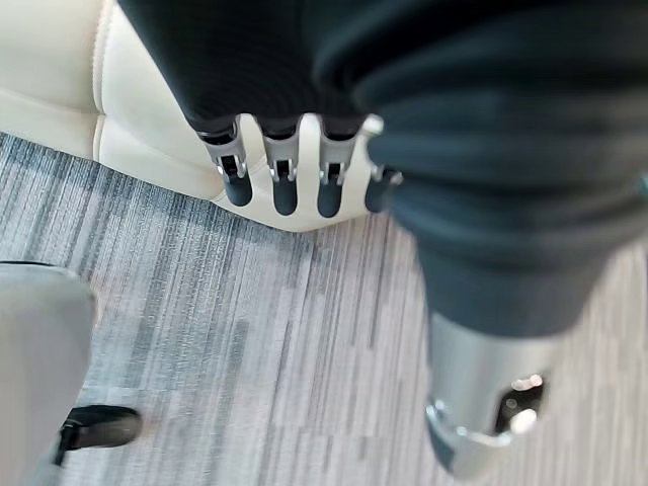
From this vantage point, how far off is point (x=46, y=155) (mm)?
Point (x=46, y=155) sits about 527 mm away.
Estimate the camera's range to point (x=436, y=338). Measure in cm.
About 7.9 cm.
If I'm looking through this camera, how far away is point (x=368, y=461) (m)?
Roughly 0.842 m.
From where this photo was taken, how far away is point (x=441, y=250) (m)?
Roughly 0.066 m from the viewpoint.
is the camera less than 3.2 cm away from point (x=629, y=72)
No.
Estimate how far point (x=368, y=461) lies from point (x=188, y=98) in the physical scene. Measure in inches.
37.8 in or so.
